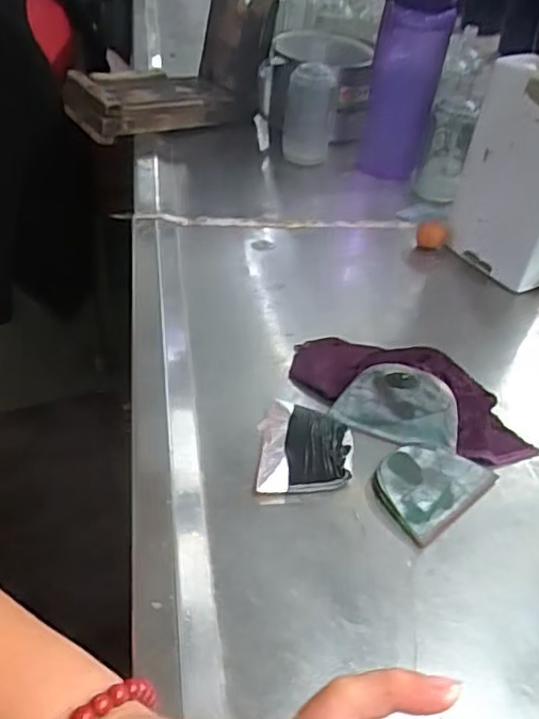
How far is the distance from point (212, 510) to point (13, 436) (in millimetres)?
989

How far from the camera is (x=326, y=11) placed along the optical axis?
3.492 feet

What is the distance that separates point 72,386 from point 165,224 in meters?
0.91

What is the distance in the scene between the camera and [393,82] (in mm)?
811

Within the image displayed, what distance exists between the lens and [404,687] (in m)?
0.21

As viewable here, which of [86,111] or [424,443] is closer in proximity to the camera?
[424,443]

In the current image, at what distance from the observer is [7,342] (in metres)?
1.52

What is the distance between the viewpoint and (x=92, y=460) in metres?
1.18

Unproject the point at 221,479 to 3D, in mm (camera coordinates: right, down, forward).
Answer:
(-31, 76, 419)

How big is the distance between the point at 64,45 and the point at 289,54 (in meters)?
0.80

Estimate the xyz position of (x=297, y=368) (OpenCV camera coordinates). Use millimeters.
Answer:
(22, 8, 525)

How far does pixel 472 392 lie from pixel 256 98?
21.08 inches

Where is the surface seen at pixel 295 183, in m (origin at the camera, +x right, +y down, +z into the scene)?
(0.030, -0.201, 0.803)

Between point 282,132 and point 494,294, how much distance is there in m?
0.34

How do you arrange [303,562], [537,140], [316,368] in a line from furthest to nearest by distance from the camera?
[537,140] > [316,368] > [303,562]

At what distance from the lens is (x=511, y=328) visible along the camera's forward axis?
0.66 meters

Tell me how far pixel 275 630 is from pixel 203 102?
718 mm

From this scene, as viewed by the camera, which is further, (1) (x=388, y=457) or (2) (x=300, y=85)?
(2) (x=300, y=85)

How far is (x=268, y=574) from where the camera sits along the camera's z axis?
36.9cm

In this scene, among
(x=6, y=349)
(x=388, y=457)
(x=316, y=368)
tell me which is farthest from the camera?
(x=6, y=349)

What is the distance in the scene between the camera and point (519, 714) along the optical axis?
1.058ft

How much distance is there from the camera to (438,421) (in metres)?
0.47
